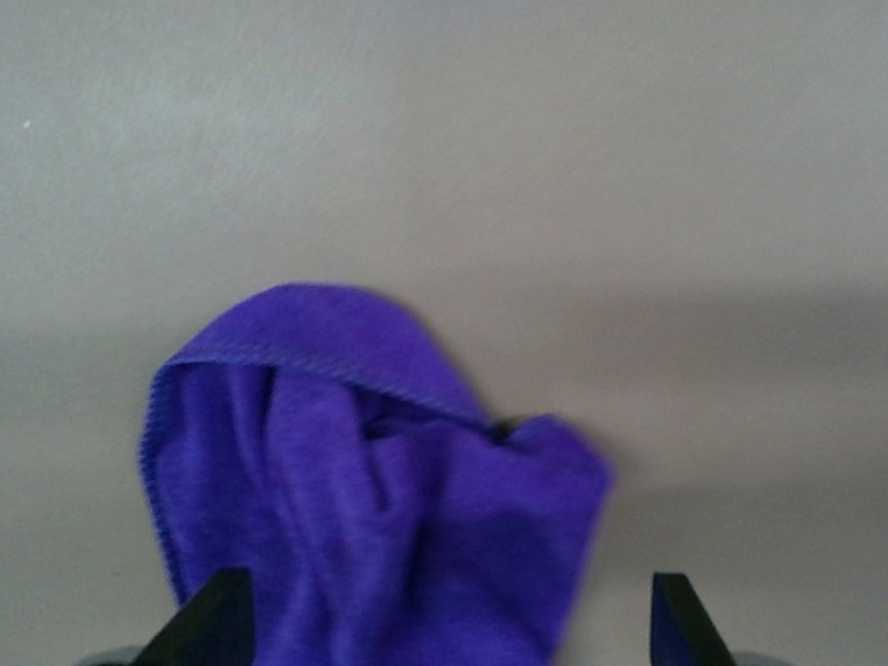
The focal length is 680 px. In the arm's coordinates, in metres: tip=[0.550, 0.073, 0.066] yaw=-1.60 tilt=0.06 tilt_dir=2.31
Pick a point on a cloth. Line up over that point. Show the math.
Cloth: pixel (412, 533)
Spot straight below the gripper: (474, 505)
Error right in the picture ~ -0.019 m
Error up in the picture ~ -0.007 m
Picture right, in the arm's axes = (cos(yaw), sin(yaw)) = (cos(-1.60), sin(-1.60)) = (-0.029, -1.000)
Picture up, in the arm's axes = (-sin(yaw), cos(yaw)) = (1.000, -0.029)
Move = error right * picture right + error up * picture up = -0.019 * (-0.029, -1.000) + (-0.007) * (1.000, -0.029) = (-0.006, 0.019) m
Goal = tip + move = (0.550, 0.073) + (-0.006, 0.019) = (0.544, 0.092) m
Distance to move = sqrt((-0.006)**2 + 0.019**2) = 0.01992 m
Lined up to begin with (within 0.02 m)? 0.01992 < 0.02, so yes
